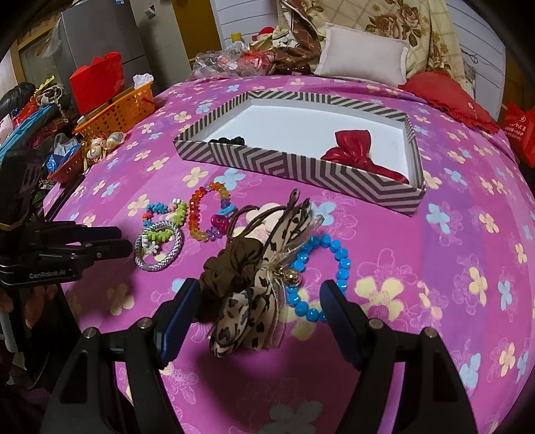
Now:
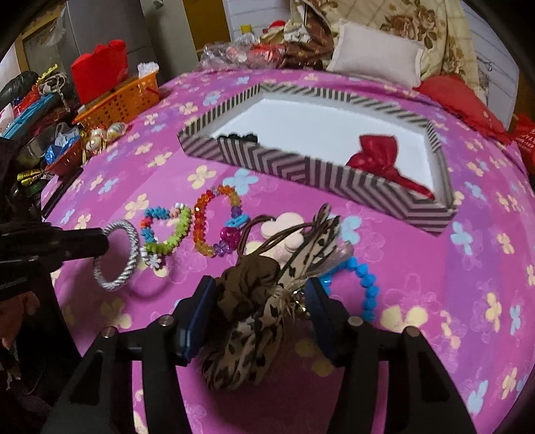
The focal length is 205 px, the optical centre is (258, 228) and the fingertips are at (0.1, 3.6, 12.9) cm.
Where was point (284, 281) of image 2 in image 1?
[268, 256]
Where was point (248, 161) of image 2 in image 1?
[236, 161]
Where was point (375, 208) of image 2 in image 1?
[349, 194]
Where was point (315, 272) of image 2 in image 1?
[292, 244]
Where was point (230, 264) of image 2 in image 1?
[220, 247]
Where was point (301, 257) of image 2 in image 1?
[279, 233]
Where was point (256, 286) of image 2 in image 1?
[245, 263]
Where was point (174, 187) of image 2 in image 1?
[170, 187]
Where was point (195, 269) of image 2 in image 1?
[190, 252]
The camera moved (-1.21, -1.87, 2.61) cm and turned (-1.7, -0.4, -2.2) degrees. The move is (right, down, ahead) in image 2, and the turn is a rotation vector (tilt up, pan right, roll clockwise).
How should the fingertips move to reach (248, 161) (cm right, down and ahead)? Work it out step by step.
Same point in image 1: (236, 161)
Lens distortion: small
Without the rotation = (236, 161) rotated by (1.7, 0.4, 2.2) degrees = (240, 153)
Shift in x = 240 - 248 = -8 px, too small to triangulate
Depth: about 21.2 cm
Right of the camera: about -1.0 cm
Down from the camera: about -7.2 cm
From the fingertips = (right, down, depth) - fingertips = (-1.0, -7.2, 21.2) - (0.1, 3.6, 12.9) = (-1.1, -10.8, 8.3) cm
Between the fingers? no
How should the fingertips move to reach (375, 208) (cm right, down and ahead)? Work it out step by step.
Same point in image 1: (349, 194)
Lens distortion: too large to triangulate
Depth: about 16.6 cm
Right of the camera: about 10.8 cm
Down from the camera: about -1.9 cm
From the fingertips = (right, down, depth) - fingertips = (10.8, -1.9, 16.6) - (0.1, 3.6, 12.9) = (10.7, -5.5, 3.7) cm
Between the fingers? no
